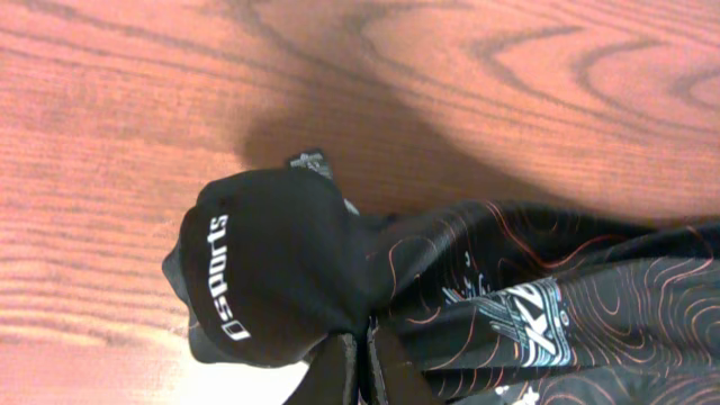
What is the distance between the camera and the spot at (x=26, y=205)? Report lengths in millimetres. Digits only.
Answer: 247
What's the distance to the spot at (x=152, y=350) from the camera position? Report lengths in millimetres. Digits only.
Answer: 257
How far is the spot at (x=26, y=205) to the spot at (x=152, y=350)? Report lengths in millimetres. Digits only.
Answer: 131
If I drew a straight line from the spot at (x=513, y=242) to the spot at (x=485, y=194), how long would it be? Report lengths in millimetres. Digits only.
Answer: 45
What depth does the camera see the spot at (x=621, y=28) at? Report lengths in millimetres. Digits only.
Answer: 329
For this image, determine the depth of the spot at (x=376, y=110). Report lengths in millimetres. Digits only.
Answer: 289
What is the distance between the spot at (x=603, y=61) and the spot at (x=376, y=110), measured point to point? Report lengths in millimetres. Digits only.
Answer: 216
